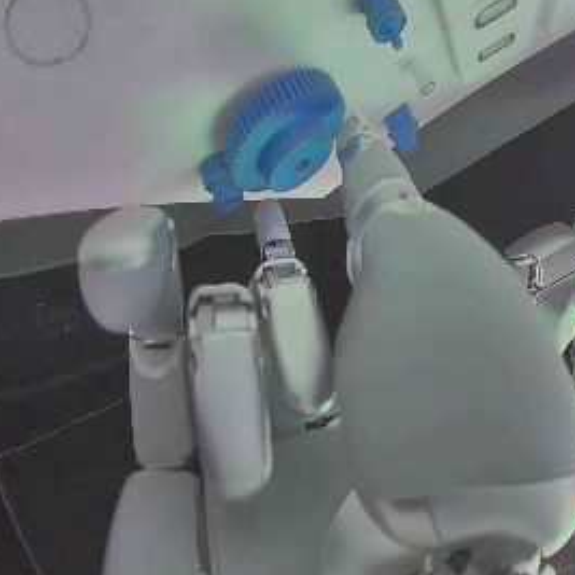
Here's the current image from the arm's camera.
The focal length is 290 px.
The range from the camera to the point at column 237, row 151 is 4.7 inches.
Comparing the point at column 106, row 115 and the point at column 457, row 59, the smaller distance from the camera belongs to the point at column 106, row 115.
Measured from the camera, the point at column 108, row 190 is 5.2 inches away.
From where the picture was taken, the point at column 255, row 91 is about 4.5 inches away.
